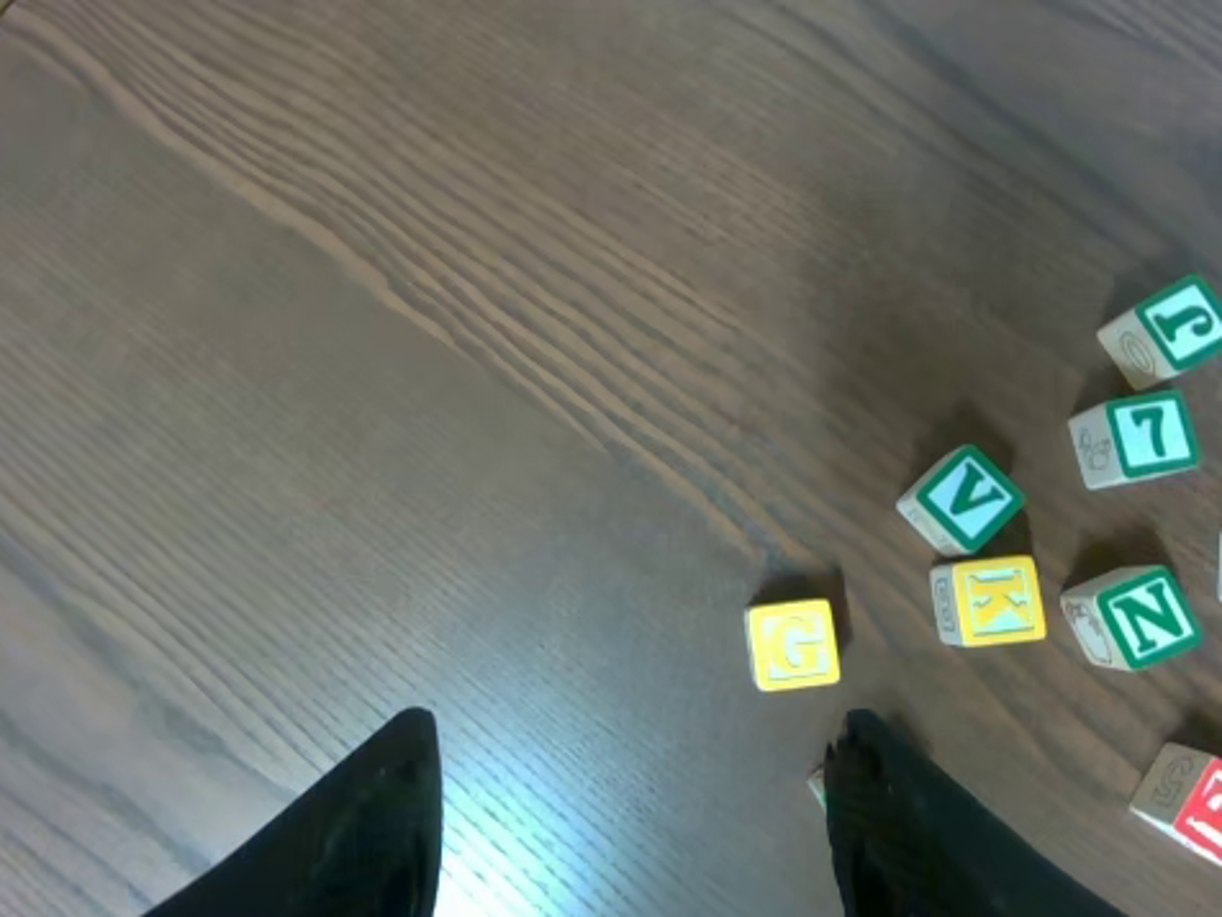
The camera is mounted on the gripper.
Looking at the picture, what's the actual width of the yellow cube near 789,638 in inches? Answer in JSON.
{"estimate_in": 1.2}
